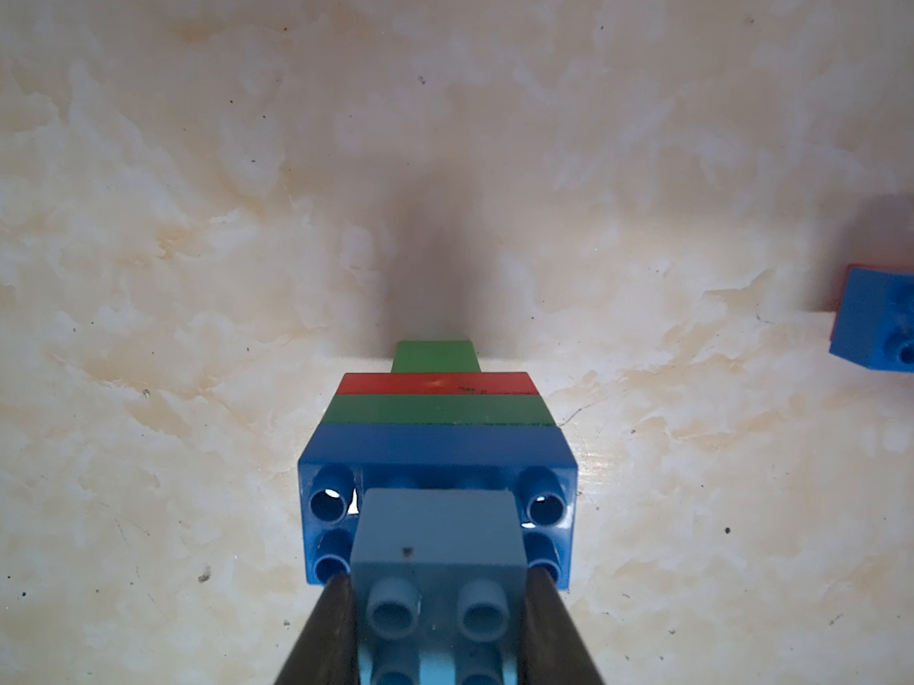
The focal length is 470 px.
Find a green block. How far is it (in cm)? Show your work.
Pixel: (351, 409)
Opposite edges: (328, 408), (548, 410)
Apparent span = √((548 − 328)² + (410 − 408)²) = 220 px
Real span ≈ 6.5 cm
Distance from the camera = focal length × real span ÷ apparent span = 470 × 6.5 ÷ 220 = 13.9 cm
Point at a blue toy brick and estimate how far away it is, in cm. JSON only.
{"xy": [908, 321], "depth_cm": 16.1}
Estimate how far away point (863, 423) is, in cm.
21.2
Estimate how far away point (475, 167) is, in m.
0.184
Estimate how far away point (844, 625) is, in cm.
23.9
